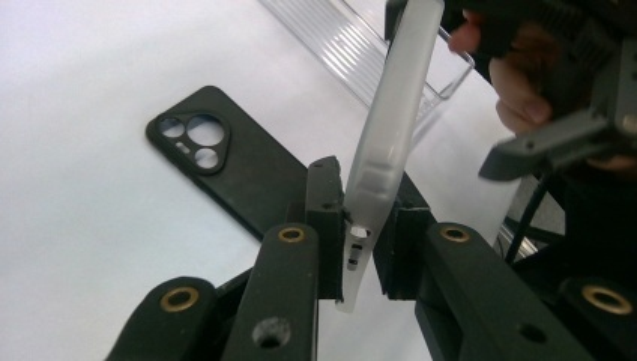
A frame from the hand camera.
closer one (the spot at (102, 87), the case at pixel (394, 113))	the case at pixel (394, 113)
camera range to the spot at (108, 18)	28 cm
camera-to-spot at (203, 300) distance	6 cm
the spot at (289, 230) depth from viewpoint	8 cm
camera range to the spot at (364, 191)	8 cm
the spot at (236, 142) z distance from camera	27 cm
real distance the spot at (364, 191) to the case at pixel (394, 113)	2 cm
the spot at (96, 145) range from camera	23 cm
